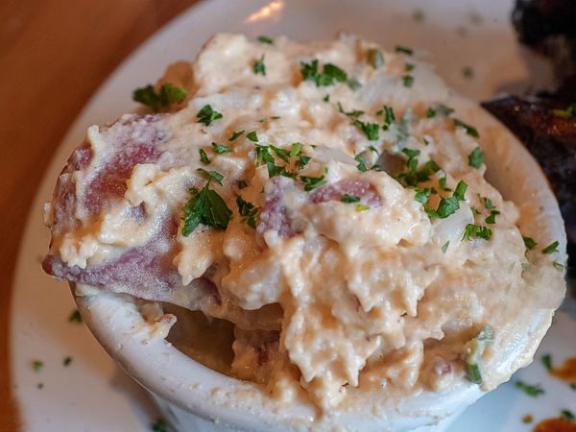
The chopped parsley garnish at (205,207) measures 0.3in across.
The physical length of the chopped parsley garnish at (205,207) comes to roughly 0.4in.
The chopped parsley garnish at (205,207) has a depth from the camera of 6.6in.
